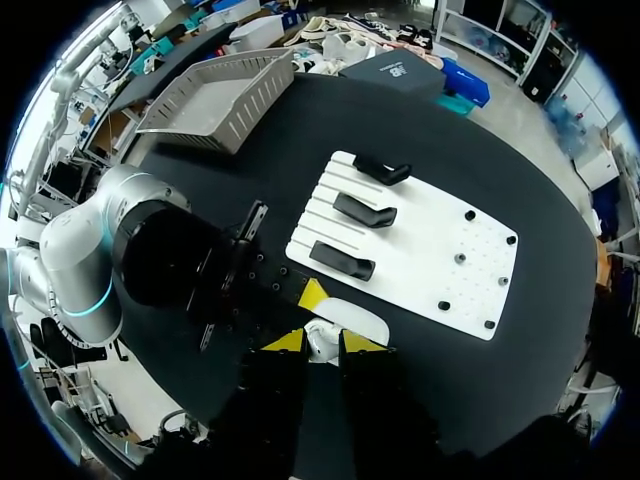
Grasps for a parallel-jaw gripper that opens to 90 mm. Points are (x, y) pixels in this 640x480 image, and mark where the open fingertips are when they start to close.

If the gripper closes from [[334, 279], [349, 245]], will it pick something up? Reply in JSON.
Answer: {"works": true}

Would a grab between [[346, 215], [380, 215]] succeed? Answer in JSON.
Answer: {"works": false, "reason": "too_narrow"}

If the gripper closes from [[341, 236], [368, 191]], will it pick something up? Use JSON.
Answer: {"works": true}

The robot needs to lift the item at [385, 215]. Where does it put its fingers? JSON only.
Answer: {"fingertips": [[356, 232], [369, 200]]}

